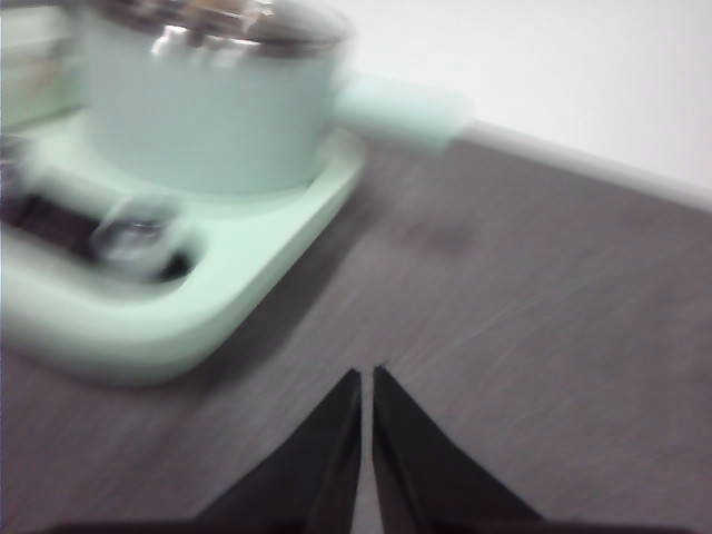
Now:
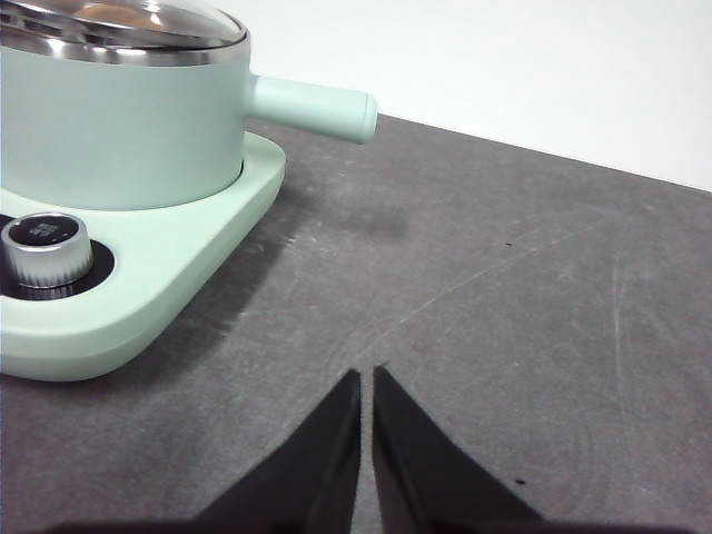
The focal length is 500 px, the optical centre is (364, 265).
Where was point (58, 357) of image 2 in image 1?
[138, 362]
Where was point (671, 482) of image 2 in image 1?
out of view
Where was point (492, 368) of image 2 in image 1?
[544, 403]
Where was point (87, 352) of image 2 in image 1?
[164, 359]
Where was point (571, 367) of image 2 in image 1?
[625, 409]
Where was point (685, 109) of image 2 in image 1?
out of view
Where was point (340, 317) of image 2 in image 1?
[394, 337]
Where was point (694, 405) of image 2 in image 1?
out of view
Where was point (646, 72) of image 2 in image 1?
out of view
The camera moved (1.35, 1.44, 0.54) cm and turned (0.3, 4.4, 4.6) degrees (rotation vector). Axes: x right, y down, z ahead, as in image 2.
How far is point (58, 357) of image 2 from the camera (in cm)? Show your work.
Match in image 1: (138, 362)
Lens distortion: small
With the camera's turn undone = (138, 362) rotated by (-0.3, -4.4, -4.6) degrees = (99, 389)
Shift in x = 99 - 58 = 41 px
Pixels from centre = 99 - 364 = -265 px
Depth = (focal length × move right - pixels from centre × move ahead) / shift = (500 × 1.35 - (-265) × 0.54) / 41 = (675 - (-143.1)) / 41 = 818.1 / 41 = 20.0 cm
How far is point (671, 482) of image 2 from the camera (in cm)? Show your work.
Match in image 1: out of view, so can't triangulate
Depth ≈ 26.6 cm
